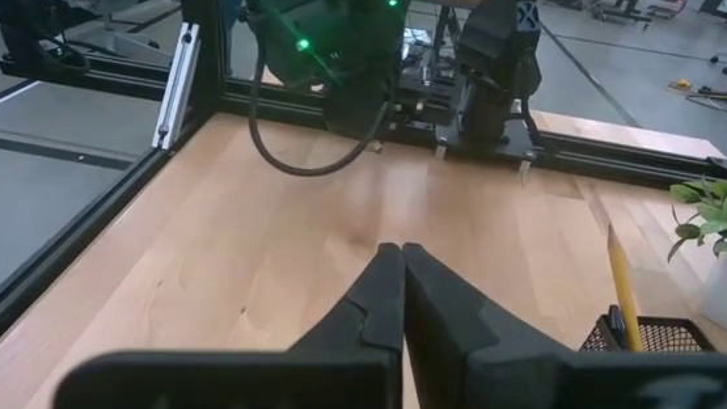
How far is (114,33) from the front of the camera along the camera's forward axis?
263.9 cm

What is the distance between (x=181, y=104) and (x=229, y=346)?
31.4 centimetres

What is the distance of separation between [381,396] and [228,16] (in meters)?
0.555

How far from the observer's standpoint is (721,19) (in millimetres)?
4117

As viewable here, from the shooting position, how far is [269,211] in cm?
40.8

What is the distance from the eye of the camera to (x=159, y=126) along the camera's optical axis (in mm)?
473

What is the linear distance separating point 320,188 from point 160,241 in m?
0.162

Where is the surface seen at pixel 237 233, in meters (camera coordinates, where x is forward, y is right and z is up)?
(0.378, -0.111, -0.026)

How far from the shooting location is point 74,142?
1.891 metres

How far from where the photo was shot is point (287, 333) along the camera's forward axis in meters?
0.303

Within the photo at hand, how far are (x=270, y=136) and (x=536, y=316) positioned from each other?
35.5cm

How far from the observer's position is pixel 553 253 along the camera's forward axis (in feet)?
1.348

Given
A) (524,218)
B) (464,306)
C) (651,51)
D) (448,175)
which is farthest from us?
(651,51)

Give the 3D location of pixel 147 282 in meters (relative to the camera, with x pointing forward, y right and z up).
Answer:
(0.322, -0.164, -0.059)

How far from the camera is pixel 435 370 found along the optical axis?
0.245ft

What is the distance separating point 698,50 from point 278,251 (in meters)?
4.967

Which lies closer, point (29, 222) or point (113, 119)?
point (29, 222)

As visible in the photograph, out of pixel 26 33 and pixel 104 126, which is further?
pixel 104 126

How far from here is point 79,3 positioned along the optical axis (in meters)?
2.134

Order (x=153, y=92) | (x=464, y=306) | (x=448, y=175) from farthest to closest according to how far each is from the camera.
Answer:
(x=153, y=92), (x=448, y=175), (x=464, y=306)

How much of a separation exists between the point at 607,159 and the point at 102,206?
22.88 inches

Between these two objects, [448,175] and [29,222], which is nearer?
[448,175]

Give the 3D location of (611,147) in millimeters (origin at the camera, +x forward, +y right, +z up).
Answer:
(564, 332, 76)
